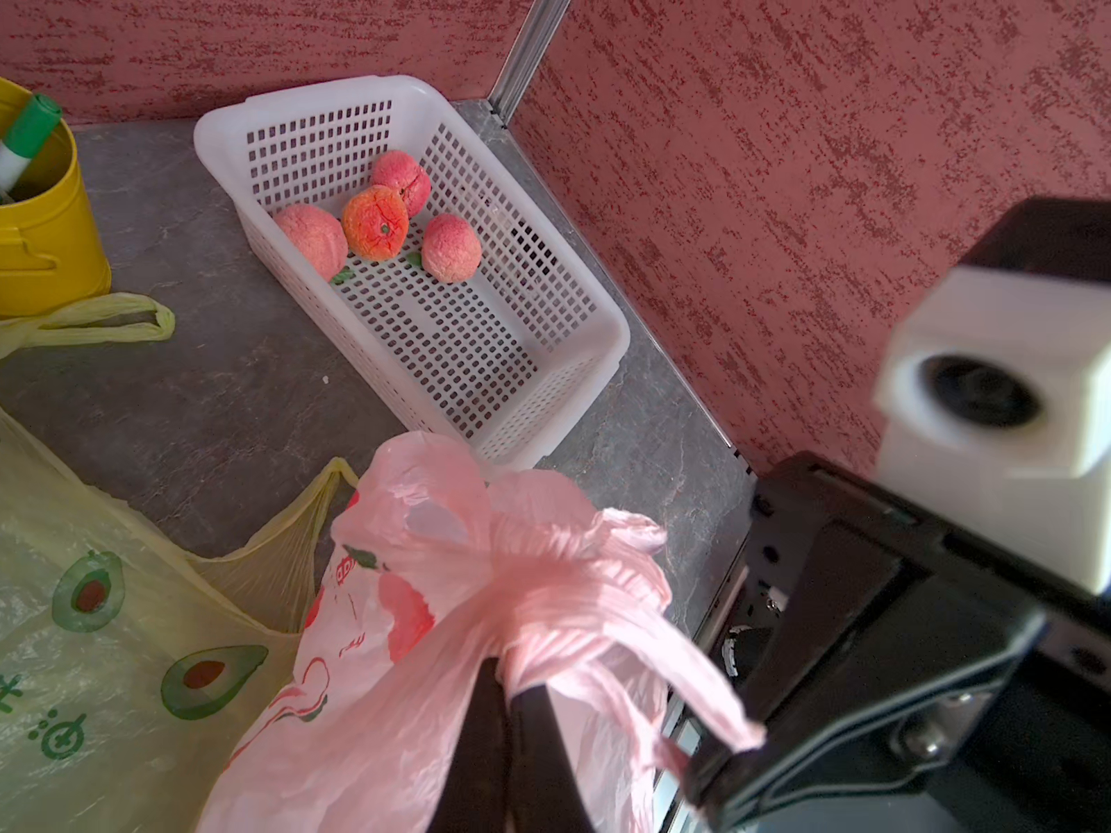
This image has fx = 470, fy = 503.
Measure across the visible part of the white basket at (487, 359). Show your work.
Real size ≈ 35.6 cm
Edge pixels: (277, 92), (569, 429)
Size in pixels = sqrt((569 - 277)^2 + (429 - 92)^2) = 446 px
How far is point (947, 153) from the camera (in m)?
0.481
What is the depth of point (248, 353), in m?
0.398
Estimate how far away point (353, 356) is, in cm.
40.8
